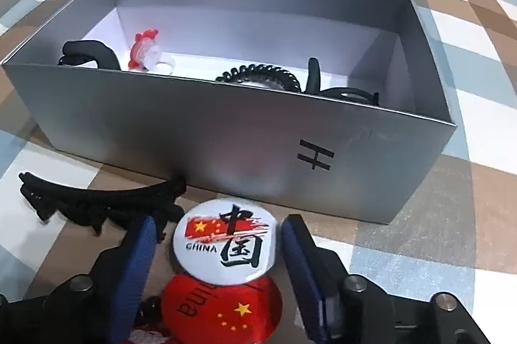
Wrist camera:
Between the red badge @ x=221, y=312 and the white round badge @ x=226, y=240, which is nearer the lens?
The red badge
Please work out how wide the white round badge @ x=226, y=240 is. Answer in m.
0.040 meters
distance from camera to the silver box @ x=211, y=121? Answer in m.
0.108 meters
